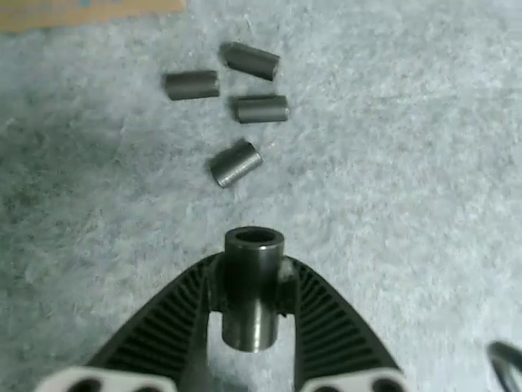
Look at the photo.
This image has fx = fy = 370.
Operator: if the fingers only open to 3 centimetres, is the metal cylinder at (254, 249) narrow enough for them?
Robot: yes
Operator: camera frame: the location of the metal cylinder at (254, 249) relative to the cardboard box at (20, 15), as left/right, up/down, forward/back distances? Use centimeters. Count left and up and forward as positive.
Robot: -15.6, -13.2, -12.6
